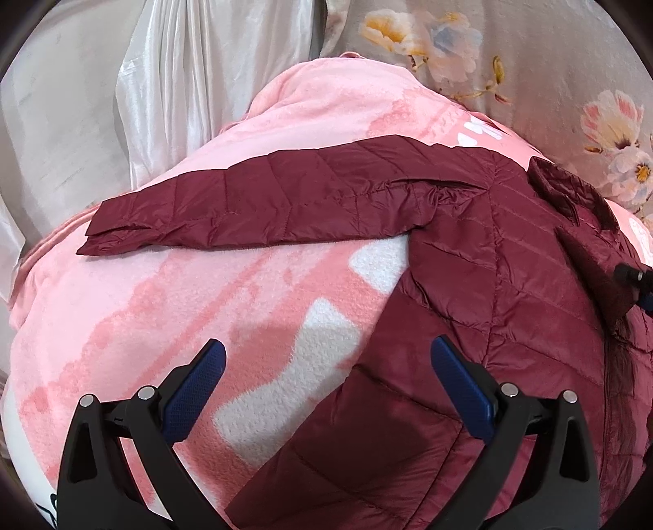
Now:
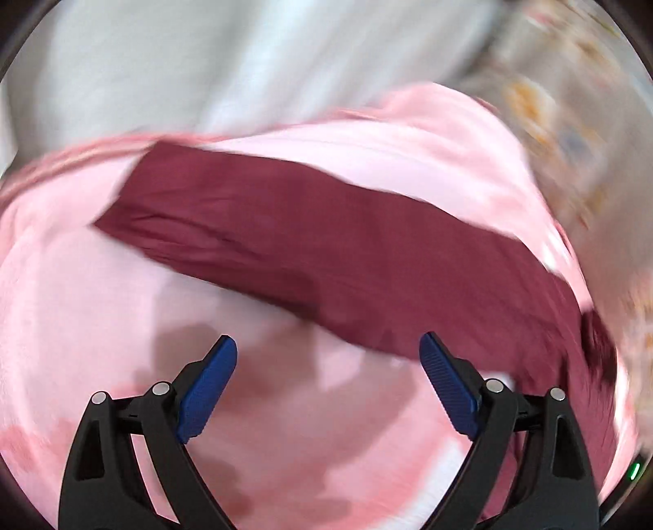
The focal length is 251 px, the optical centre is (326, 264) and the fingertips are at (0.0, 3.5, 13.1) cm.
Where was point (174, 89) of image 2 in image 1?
[103, 170]
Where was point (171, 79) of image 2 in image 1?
[99, 165]
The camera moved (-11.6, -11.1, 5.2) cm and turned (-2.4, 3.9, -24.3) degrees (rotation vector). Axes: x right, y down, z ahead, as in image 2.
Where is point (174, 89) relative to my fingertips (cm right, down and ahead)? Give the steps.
Match in image 1: (103, 170)
Lens distortion: too large to triangulate
Estimated depth ≈ 15.7 cm
Right of the camera ≈ -14.0 cm
Down from the camera ≈ -16.2 cm
Offset = (right, down, depth) − fingertips = (-14.0, -16.2, 15.7) − (0.0, 3.5, 13.1) = (-14.0, -19.7, 2.6) cm
Between the fingers? no
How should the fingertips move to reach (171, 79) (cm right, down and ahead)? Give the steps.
Match in image 1: (99, 165)
Lens distortion: too large to triangulate
Estimated depth ≈ 14.5 cm
Right of the camera ≈ -13.8 cm
Down from the camera ≈ -16.5 cm
Offset = (right, down, depth) − fingertips = (-13.8, -16.5, 14.5) − (0.0, 3.5, 13.1) = (-13.8, -20.0, 1.4) cm
Between the fingers? no
